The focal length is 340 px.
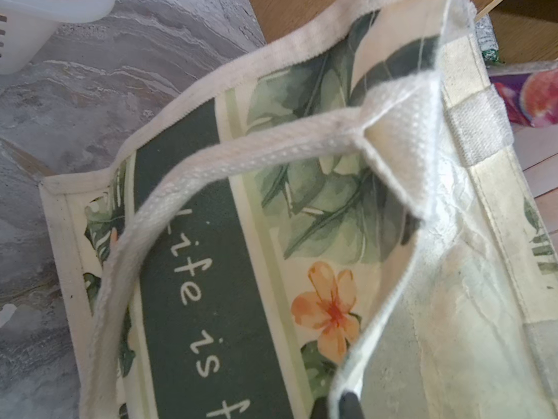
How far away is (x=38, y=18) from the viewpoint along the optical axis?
21.5 centimetres

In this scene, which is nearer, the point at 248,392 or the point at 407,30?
the point at 407,30

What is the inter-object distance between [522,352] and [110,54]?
1.302ft

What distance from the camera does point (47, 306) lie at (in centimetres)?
24.2

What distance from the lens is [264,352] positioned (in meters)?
0.125

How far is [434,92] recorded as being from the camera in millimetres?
90

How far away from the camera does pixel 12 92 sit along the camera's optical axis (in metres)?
0.284

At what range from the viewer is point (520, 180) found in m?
0.203

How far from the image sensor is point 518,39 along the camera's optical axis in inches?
19.50

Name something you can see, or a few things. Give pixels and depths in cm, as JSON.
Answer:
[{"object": "limp cream canvas tote", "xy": [332, 199], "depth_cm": 11.8}]

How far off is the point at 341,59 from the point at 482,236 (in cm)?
16.5

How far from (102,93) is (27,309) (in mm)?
171

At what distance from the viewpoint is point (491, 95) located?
20.1 cm

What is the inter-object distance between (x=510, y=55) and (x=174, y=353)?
625 millimetres

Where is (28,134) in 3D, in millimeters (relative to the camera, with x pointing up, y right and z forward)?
(49, -174, 278)

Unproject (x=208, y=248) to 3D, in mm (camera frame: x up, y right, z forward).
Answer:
(-14, -26, 140)

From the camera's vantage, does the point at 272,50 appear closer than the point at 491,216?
Yes

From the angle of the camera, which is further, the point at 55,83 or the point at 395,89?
the point at 55,83
